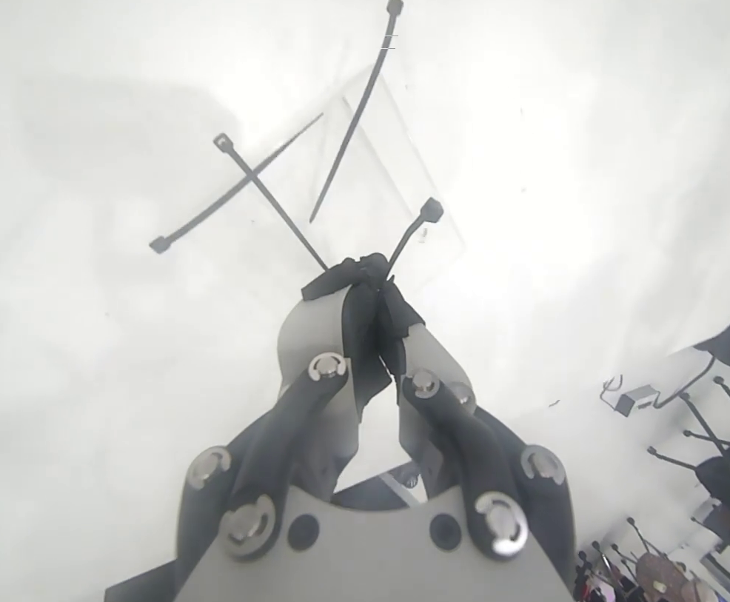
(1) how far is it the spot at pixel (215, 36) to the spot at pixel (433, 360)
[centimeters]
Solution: 15.0 cm
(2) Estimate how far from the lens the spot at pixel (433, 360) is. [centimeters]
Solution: 10.1 cm
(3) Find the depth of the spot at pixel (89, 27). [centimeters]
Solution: 12.1 cm
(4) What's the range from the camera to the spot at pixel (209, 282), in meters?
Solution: 0.173 m
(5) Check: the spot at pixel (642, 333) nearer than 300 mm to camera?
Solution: no
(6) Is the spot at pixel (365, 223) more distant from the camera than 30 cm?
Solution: no
